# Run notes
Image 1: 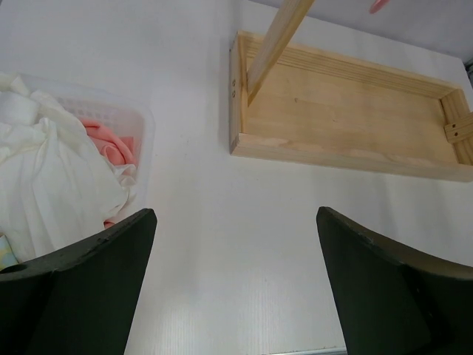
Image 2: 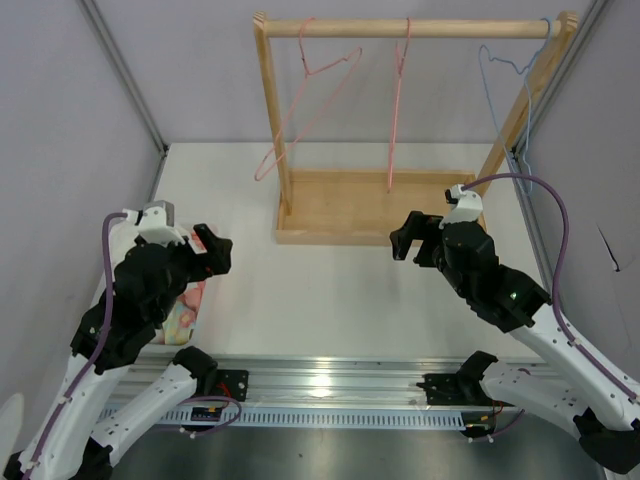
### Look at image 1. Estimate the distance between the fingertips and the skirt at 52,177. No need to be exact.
0.23 m.

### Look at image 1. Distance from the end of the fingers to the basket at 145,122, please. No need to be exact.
0.26 m.

